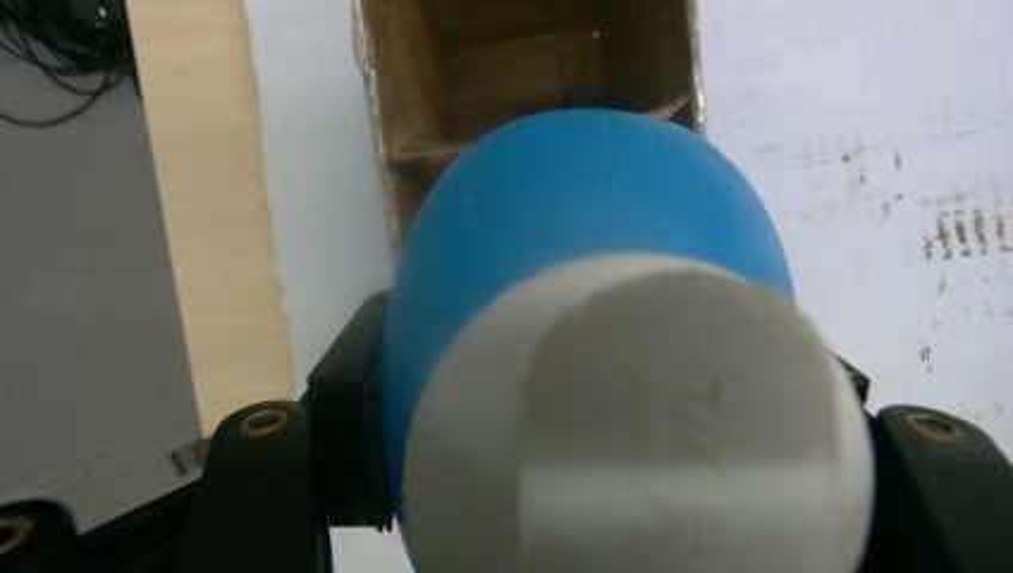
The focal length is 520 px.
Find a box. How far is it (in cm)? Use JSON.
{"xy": [474, 65], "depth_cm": 32.5}
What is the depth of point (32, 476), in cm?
109.3
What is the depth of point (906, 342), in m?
0.332
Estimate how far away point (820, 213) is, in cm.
32.7
